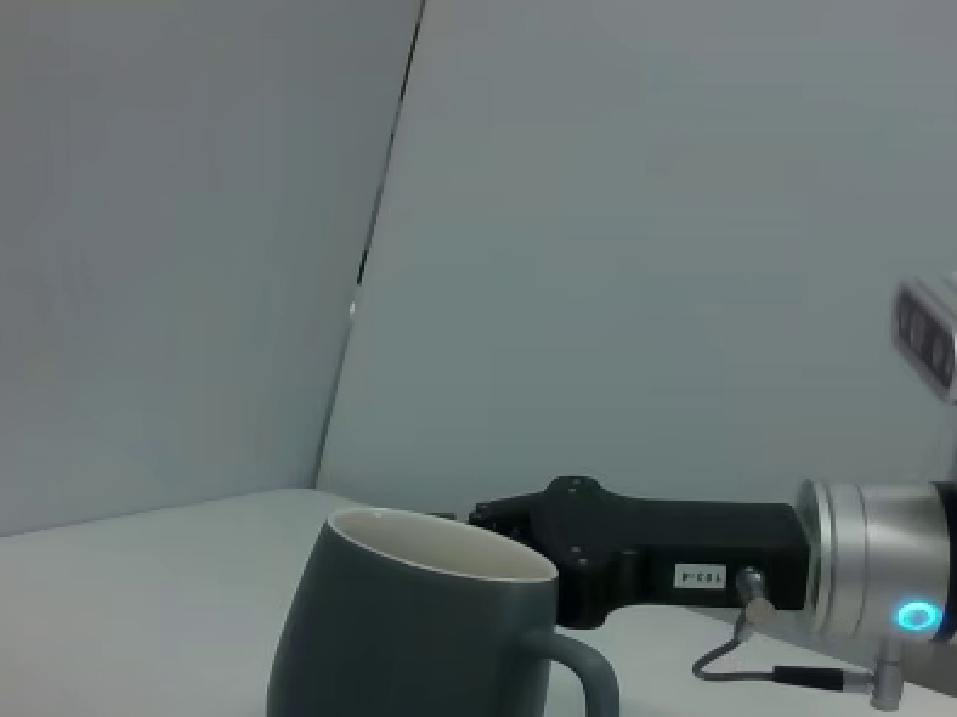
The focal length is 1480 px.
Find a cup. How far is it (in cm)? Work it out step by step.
Position in the image: (409, 669)
Edge pixels: (279, 645), (617, 713)
Apparent size = √((617 - 279)² + (713 - 645)²) = 345 px
True size ≈ 11.6 cm
Depth = focal length · true size / apparent size = 1480 · 11.6 / 345 = 49.8 cm
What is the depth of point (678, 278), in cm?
93.3
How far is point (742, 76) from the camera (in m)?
0.910
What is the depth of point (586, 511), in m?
0.575
